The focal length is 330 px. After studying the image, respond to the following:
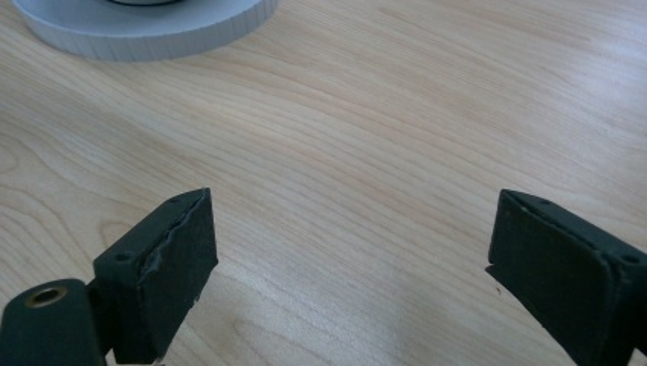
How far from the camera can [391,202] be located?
0.478 feet

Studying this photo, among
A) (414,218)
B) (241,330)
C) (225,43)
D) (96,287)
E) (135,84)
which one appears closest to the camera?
(96,287)

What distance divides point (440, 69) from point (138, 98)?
17.3 centimetres

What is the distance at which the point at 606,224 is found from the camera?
0.147m

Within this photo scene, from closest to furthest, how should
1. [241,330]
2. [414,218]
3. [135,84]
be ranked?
[241,330] < [414,218] < [135,84]

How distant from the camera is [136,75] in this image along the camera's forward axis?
181mm

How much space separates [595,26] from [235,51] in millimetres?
263

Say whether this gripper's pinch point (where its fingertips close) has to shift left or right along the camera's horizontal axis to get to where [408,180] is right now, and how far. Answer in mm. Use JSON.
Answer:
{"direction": "right", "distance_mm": 30}

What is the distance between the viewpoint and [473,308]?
0.122m

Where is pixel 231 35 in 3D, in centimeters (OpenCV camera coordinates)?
(-5.6, -9.0, 20.2)

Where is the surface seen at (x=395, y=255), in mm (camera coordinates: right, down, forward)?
(29, 29, 132)

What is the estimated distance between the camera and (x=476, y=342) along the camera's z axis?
115mm

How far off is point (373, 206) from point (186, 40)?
0.142 m

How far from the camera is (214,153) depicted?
15.4 centimetres

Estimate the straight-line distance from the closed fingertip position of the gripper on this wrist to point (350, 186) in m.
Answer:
0.037

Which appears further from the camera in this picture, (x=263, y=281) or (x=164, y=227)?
(x=263, y=281)

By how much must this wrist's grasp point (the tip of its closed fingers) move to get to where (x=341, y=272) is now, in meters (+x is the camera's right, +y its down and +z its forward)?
(-0.002, 0.027, 0.014)

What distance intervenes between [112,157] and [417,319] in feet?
0.477

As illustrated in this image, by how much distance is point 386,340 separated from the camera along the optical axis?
0.113 metres

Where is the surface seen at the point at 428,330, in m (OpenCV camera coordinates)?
(0.037, 0.052, 0.116)

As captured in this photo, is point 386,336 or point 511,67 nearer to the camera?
point 386,336

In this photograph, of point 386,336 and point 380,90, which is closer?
point 386,336

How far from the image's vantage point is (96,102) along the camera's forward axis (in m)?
0.168

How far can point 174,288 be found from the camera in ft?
0.212

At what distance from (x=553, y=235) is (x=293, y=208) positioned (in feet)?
0.309

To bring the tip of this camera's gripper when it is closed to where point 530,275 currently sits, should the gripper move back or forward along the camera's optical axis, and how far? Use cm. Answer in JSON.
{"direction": "back", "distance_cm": 3.6}

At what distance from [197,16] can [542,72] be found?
8.49 inches
